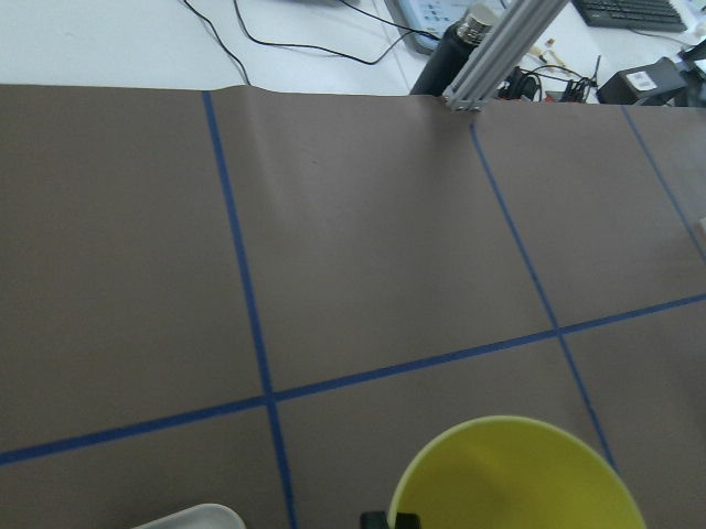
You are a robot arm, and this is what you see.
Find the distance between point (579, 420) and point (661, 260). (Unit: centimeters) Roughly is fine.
around 37cm
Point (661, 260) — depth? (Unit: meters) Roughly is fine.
around 0.85m
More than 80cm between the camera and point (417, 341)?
no
